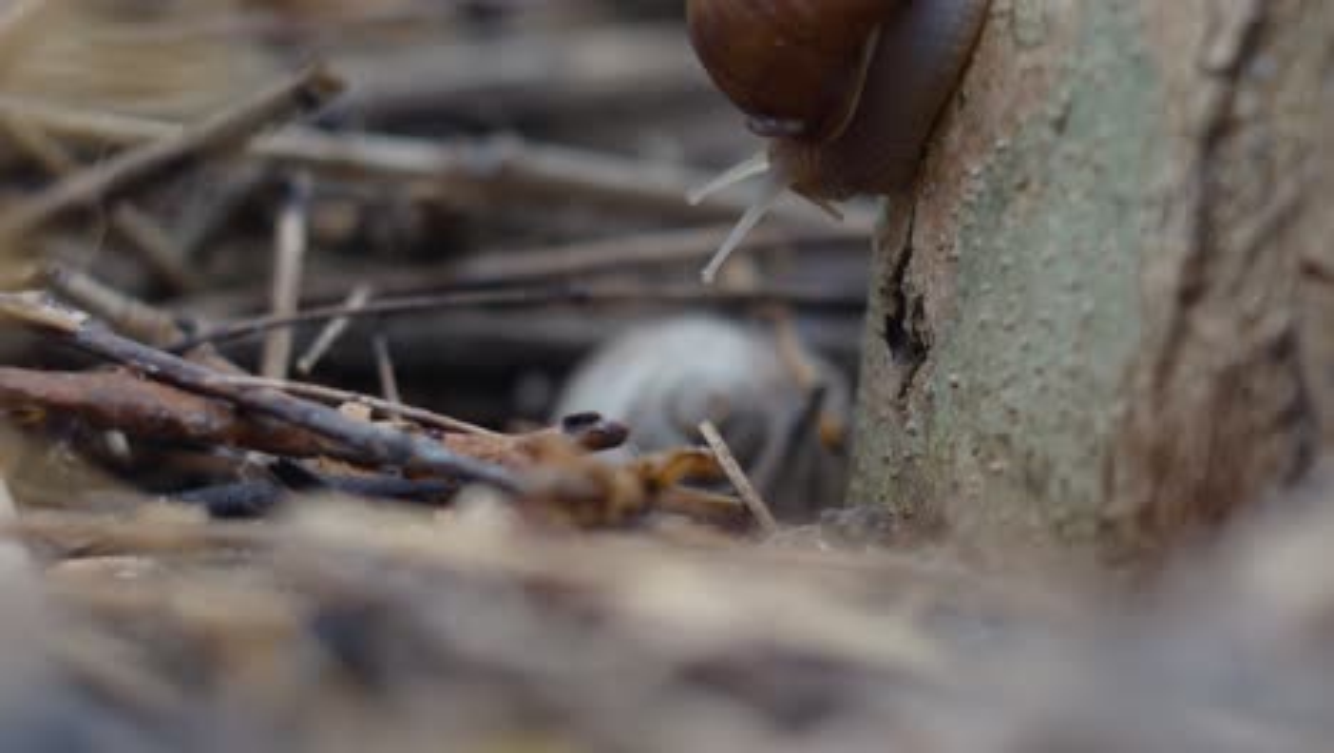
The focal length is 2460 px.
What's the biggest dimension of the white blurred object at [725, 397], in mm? 31
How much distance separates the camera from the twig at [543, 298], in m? 0.245
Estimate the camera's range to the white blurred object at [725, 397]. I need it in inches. 10.8
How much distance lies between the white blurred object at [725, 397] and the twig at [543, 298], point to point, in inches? 1.4
